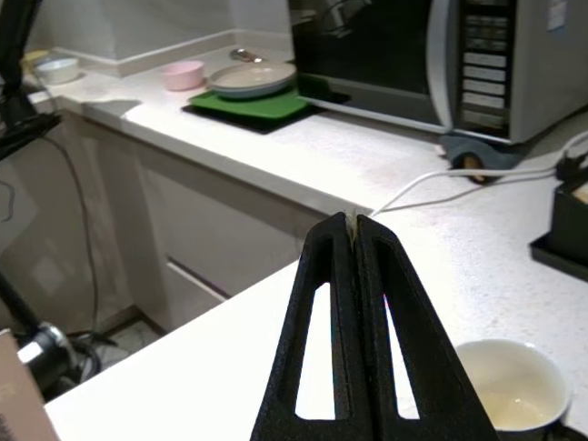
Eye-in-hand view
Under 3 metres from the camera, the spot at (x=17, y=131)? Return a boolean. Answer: true
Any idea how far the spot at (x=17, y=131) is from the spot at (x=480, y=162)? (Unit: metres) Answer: about 1.070 metres
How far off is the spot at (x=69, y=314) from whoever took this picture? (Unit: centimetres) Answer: about 182.1 centimetres
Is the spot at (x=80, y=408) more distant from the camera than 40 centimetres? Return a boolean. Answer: true
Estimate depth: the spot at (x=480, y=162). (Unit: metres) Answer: about 0.856 metres
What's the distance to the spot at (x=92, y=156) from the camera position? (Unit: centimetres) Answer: about 167.6 centimetres
